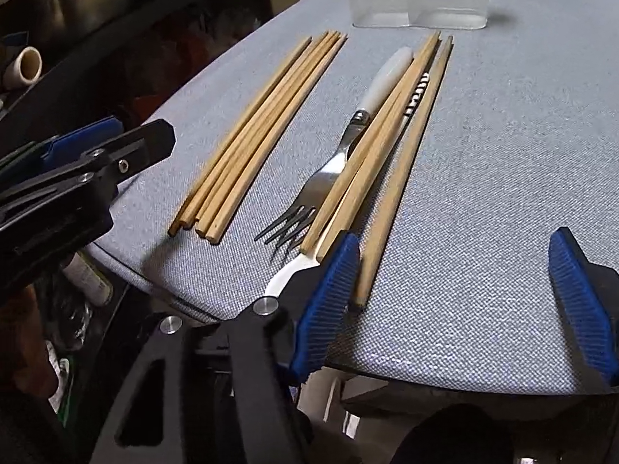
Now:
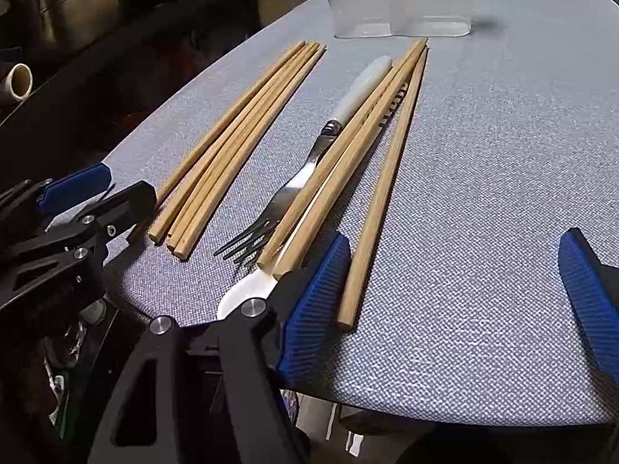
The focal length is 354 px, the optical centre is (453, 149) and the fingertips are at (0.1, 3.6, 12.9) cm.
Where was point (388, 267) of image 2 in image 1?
[421, 250]
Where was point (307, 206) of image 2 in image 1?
[344, 193]
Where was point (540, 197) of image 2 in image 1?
[558, 189]
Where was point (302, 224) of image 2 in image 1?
[339, 211]
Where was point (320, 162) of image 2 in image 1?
[354, 151]
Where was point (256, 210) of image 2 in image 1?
[289, 196]
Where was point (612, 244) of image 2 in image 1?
out of view
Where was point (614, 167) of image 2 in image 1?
out of view
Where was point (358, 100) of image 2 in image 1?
[383, 90]
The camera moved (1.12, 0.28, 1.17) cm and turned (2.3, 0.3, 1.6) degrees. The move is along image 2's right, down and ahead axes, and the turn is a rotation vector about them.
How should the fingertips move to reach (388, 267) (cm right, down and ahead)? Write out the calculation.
In image 1: (421, 250)
Lens distortion: small
Corrected for the turn = (421, 250) rotated by (-2.3, -0.3, -1.6) degrees = (422, 267)
Disparity in x = 422 − 388 = 34 px
Pixels from centre = 422 − 453 = -31 px
Depth = (focal length × move right − pixels from centre × move ahead) / disparity = (354 × 1.12 − (-31) × 1.17) / 34 = (396.48 − (-36.27)) / 34 = 432.75 / 34 = 12.7 cm
Right of the camera ≈ -2.5 cm
Down from the camera ≈ 4.5 cm
From the fingertips = (right, down, depth) − fingertips = (-2.5, 4.5, 12.7) − (0.1, 3.6, 12.9) = (-2.6, 0.9, -0.2) cm
Is that point where the fingertips would close? maybe
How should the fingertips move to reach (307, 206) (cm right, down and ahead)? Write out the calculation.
In image 1: (344, 193)
Lens distortion: too large to triangulate
Estimated depth ≈ 13.4 cm
Right of the camera ≈ -6.0 cm
Down from the camera ≈ 2.3 cm
From the fingertips = (right, down, depth) − fingertips = (-6.0, 2.3, 13.4) − (0.1, 3.6, 12.9) = (-6.1, -1.3, 0.5) cm
Is that point where the fingertips would close? no
